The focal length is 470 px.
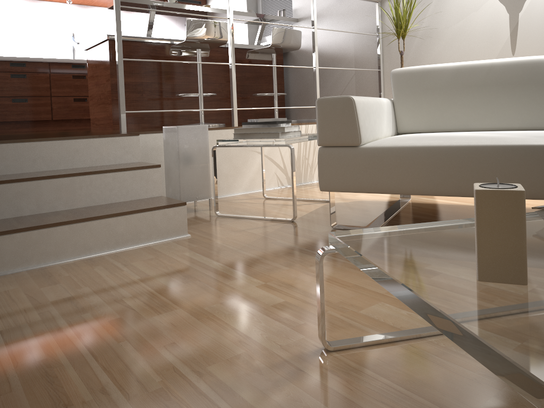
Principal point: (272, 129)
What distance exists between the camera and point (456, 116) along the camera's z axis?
88.0 inches

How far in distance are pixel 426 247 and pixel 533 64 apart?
164cm

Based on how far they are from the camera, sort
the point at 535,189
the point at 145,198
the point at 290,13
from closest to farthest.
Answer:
the point at 535,189 < the point at 145,198 < the point at 290,13

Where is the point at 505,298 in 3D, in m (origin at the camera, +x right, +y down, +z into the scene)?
(0.31, 0.23, 0.62)

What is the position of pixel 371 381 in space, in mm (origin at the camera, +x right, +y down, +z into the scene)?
(186, 474, 875)

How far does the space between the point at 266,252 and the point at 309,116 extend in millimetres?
3137

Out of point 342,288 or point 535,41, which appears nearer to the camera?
point 342,288

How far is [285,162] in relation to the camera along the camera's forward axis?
333 cm

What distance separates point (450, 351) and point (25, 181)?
5.43ft

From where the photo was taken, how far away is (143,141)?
269 centimetres

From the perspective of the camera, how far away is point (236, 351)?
1.01 metres

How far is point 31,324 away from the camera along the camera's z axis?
46.8 inches

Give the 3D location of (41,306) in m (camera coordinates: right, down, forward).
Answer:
(-0.65, 0.50, 1.31)

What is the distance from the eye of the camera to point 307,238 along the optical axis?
1909mm

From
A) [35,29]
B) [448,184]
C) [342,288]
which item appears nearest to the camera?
[342,288]

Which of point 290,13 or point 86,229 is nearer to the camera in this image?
point 86,229

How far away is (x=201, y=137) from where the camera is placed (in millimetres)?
2560

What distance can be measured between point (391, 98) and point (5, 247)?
3114mm

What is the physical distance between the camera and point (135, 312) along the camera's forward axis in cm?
124

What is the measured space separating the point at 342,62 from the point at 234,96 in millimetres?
1635

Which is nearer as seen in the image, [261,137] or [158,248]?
[158,248]

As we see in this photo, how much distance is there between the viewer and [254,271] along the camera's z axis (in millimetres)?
1533

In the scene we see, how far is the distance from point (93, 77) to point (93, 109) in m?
0.29
